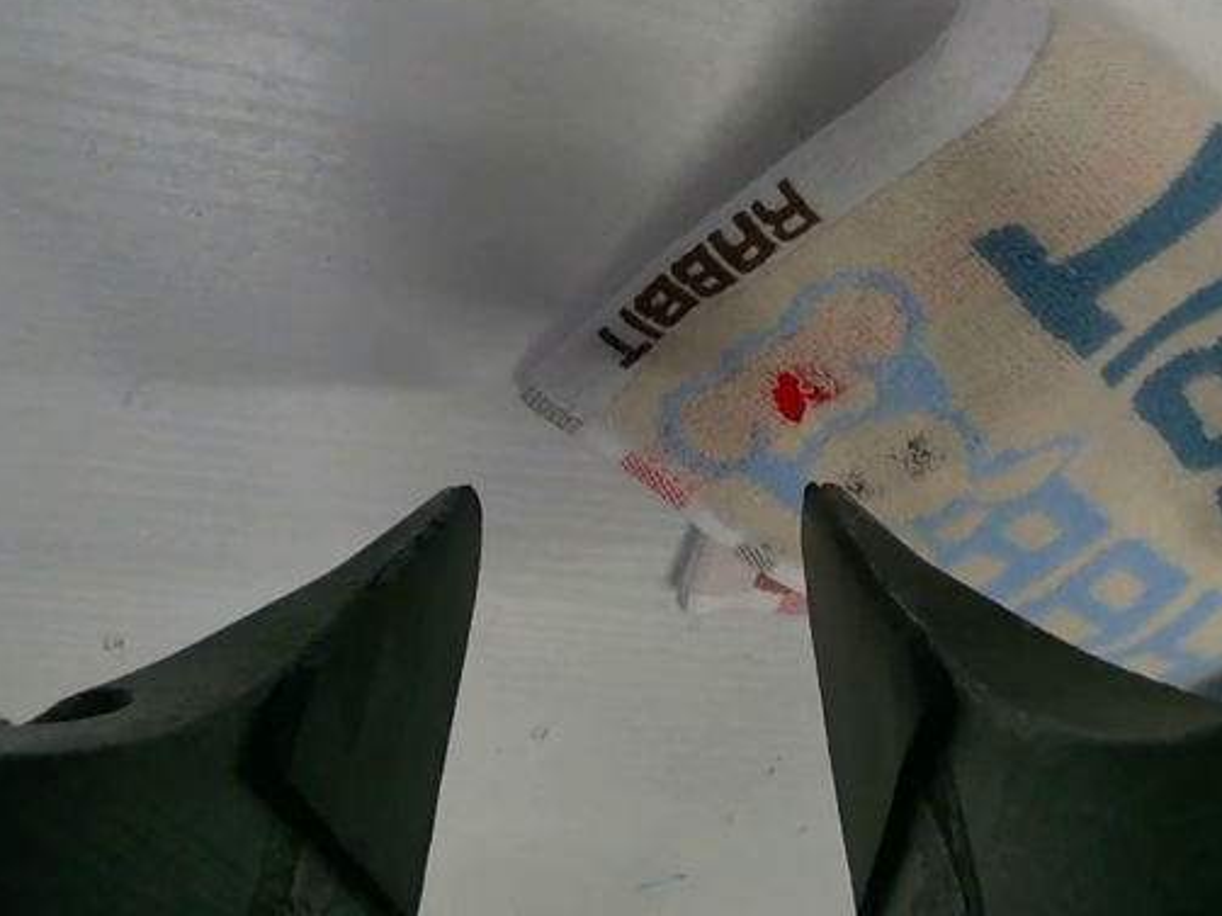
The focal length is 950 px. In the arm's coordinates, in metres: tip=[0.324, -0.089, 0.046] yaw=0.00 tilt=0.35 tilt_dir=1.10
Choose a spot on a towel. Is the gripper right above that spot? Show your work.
Towel: at (1038, 307)
Spot straight below the gripper: (624, 401)
Gap right in the image ≈ 0.069 m
Gap up in the image ≈ 0.021 m
Image right, in the arm's axes = (cos(yaw), sin(yaw)) = (cos(0.00), sin(0.00)) = (1.000, 0.000)
Image up, in the arm's axes = (-sin(yaw), cos(yaw)) = (0.000, 1.000)
Move = gap right × image right + gap up × image up = 0.069 × (1.000, 0.000) + 0.021 × (0.000, 1.000) = (0.069, 0.021) m
New position = tip + move = (0.324, -0.089) + (0.069, 0.021) = (0.393, -0.068) m
Distance to move = √(0.069² + 0.021²) = 0.072 m
Lined up (within 0.02 m)? 0.072 ≥ 0.02, so no
